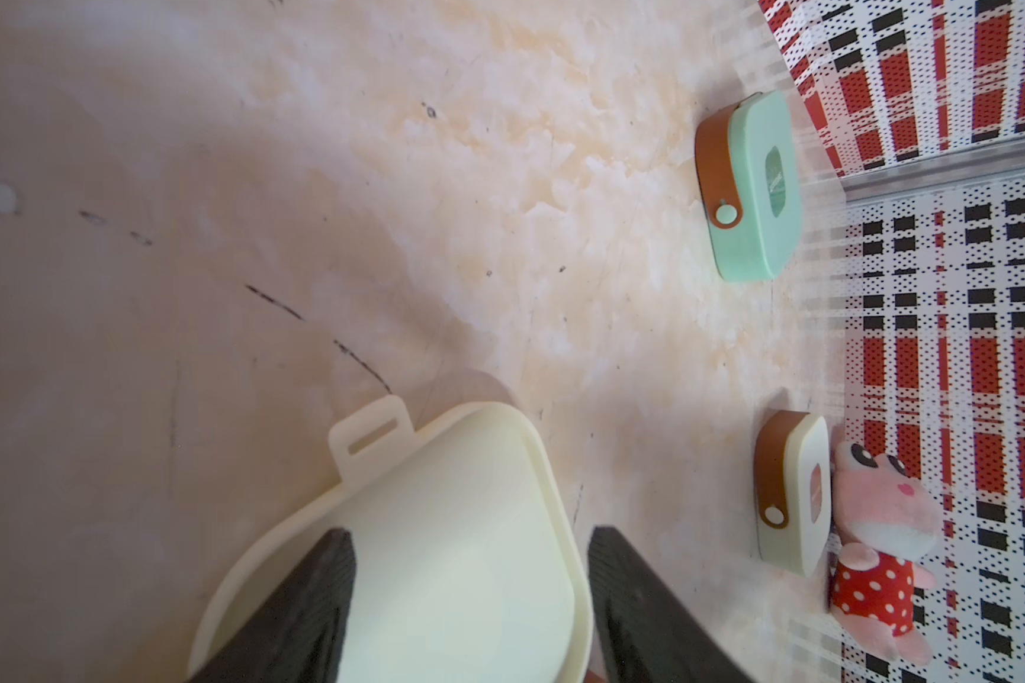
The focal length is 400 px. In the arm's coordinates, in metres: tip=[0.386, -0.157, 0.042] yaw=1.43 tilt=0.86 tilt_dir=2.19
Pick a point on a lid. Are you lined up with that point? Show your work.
Lid: at (469, 605)
Where the gripper would land if lowered vertically: (414, 518)
Error right in the picture ≈ 0.020 m
Error up in the picture ≈ -0.029 m
Picture right, in the arm's axes = (cos(yaw), sin(yaw)) = (cos(1.43), sin(1.43)) = (0.140, 0.990)
Picture up, in the arm's axes = (-sin(yaw), cos(yaw)) = (-0.990, 0.140)
Move = error right × picture right + error up × picture up = 0.020 × (0.140, 0.990) + (-0.029) × (-0.990, 0.140) = (0.032, 0.016) m
Goal = tip + move = (0.386, -0.157) + (0.032, 0.016) = (0.418, -0.141) m
Length of the move = √(0.032² + 0.016²) = 0.036 m
Lined up (within 0.02 m)? 0.036 ≥ 0.02, so no
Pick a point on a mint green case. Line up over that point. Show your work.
Mint green case: at (754, 247)
Where the gripper would land if lowered vertically: (414, 518)
Error right in the picture ≈ 0.226 m
Error up in the picture ≈ 0.106 m
Picture right, in the arm's axes = (cos(yaw), sin(yaw)) = (cos(1.43), sin(1.43)) = (0.140, 0.990)
Picture up, in the arm's axes = (-sin(yaw), cos(yaw)) = (-0.990, 0.140)
Move = error right × picture right + error up × picture up = 0.226 × (0.140, 0.990) + 0.106 × (-0.990, 0.140) = (-0.073, 0.239) m
Goal = tip + move = (0.386, -0.157) + (-0.073, 0.239) = (0.313, 0.082) m
Length of the move = √((-0.073)² + 0.239²) = 0.250 m
Lined up already (within 0.02 m)? 0.250 ≥ 0.02, so no
